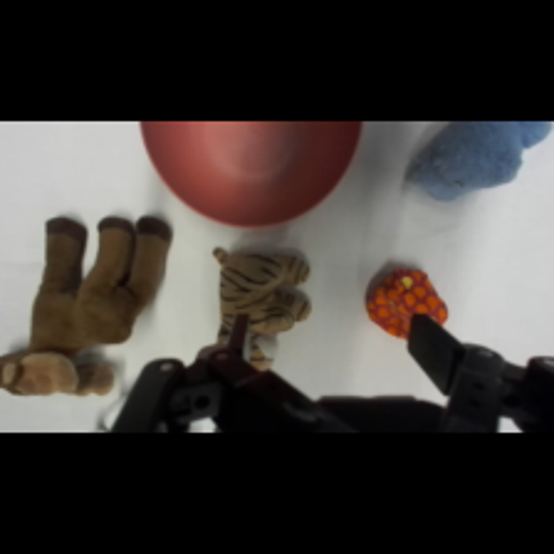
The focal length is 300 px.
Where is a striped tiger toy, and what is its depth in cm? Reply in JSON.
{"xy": [260, 288], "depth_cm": 25.7}
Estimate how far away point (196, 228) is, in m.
0.32
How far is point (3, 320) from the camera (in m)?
0.34
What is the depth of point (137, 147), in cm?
29.9
